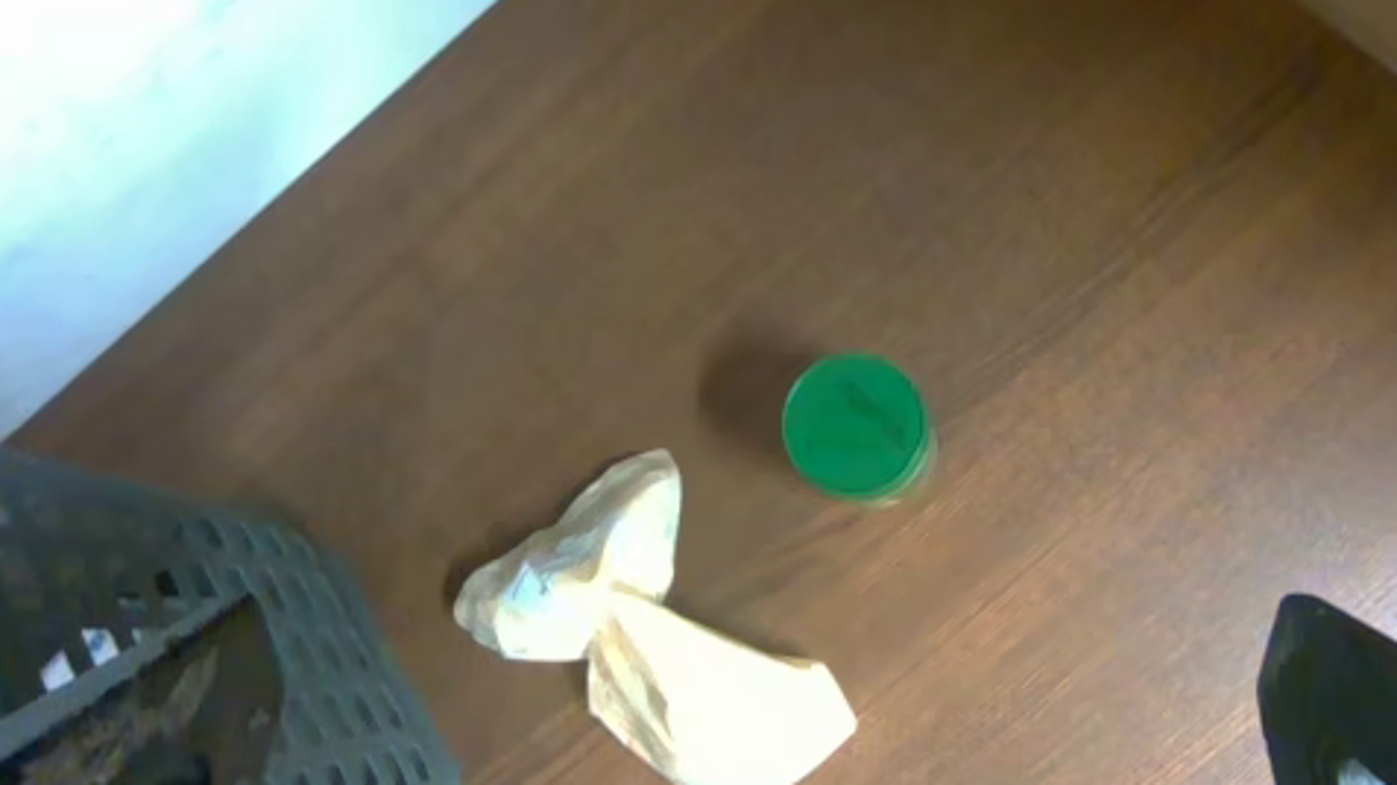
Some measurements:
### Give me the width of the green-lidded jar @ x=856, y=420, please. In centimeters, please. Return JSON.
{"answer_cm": 6.8}

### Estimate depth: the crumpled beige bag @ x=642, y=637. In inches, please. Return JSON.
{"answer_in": 17.7}

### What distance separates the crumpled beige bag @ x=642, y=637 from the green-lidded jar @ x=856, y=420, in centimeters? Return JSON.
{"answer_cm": 14.5}

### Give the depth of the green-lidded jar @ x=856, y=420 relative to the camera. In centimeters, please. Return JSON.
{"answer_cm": 43.6}

